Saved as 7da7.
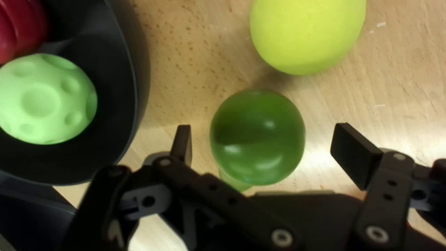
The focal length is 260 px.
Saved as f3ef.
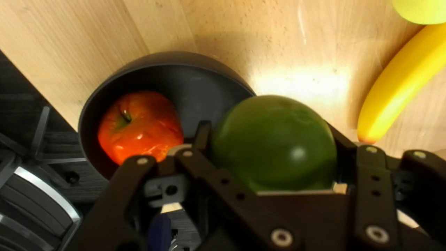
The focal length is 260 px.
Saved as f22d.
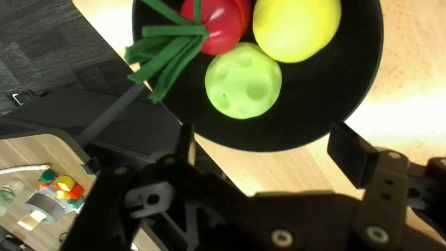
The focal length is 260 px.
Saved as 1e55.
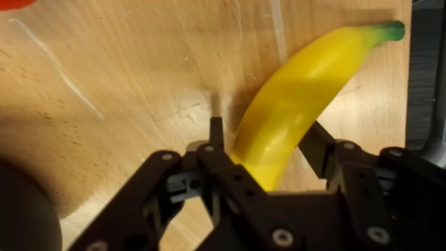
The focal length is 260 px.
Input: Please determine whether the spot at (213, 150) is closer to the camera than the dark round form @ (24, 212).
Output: Yes
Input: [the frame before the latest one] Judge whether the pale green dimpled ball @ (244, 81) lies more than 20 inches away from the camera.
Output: No
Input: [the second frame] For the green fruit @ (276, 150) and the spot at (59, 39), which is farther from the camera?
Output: spot at (59, 39)
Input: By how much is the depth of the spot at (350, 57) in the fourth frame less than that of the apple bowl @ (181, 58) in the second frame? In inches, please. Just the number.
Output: 2.5
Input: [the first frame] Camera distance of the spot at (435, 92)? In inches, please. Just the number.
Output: 7.0
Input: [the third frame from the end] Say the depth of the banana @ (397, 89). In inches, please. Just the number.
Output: 9.9
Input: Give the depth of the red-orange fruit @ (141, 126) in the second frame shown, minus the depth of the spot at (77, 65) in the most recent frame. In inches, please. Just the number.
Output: 2.7
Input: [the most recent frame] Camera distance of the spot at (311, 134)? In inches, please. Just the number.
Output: 5.8
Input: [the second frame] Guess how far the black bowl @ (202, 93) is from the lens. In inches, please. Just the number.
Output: 10.6
